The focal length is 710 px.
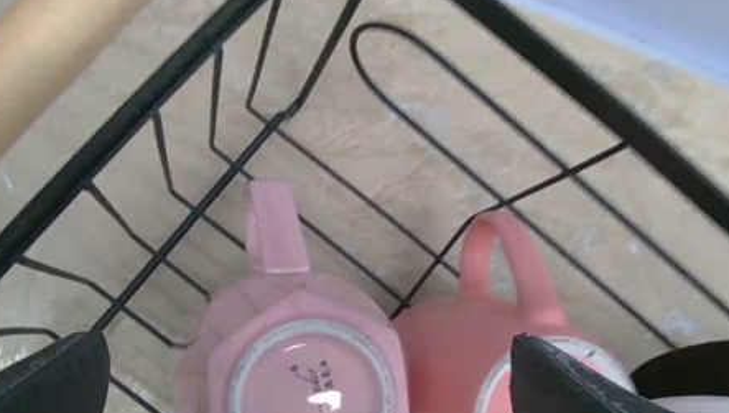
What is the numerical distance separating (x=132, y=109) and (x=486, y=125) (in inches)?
9.05

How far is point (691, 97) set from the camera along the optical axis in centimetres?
41.0

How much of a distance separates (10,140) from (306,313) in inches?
3.82

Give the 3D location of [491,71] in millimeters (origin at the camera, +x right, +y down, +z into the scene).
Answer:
(67, -72, 383)

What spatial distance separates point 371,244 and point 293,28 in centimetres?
11.6

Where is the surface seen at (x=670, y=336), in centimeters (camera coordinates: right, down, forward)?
(16.4, 7.0, 38.2)

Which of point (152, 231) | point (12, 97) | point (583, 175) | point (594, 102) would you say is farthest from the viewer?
point (583, 175)

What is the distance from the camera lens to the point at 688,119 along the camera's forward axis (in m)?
0.407

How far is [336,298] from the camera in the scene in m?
0.213

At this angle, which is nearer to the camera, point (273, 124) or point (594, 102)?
point (594, 102)

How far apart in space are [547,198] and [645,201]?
0.193 feet

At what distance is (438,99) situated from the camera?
373 millimetres

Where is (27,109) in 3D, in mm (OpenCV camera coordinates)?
(-67, -19, 138)

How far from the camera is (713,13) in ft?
1.278

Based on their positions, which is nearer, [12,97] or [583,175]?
[12,97]

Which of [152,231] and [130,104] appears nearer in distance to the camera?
[130,104]

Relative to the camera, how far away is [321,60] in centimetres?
31.1

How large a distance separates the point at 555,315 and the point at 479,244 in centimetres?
7.6

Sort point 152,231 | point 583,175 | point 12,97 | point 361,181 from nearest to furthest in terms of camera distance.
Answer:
point 12,97 < point 152,231 < point 361,181 < point 583,175

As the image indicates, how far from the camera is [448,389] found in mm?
230

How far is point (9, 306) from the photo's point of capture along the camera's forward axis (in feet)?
1.006

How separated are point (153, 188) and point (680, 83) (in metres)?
0.296

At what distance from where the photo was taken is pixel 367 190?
0.357 m
